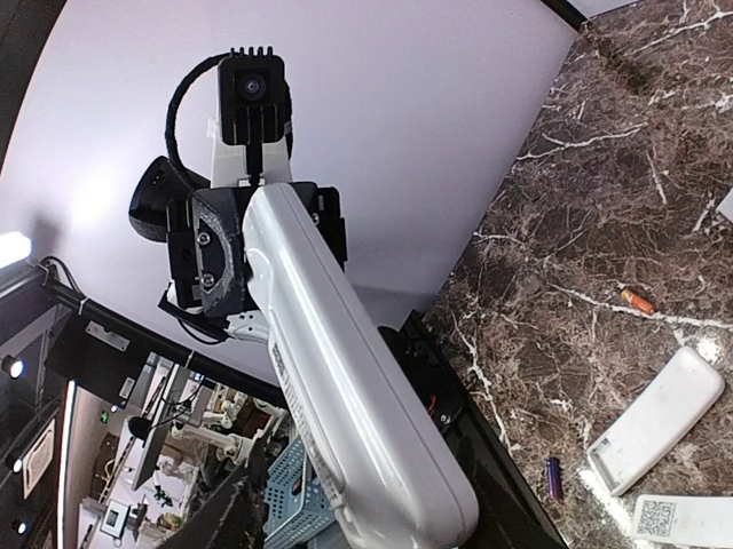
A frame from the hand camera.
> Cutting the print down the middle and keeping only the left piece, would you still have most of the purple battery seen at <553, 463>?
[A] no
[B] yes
A
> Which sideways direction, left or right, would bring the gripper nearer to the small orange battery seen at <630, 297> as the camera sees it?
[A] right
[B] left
A
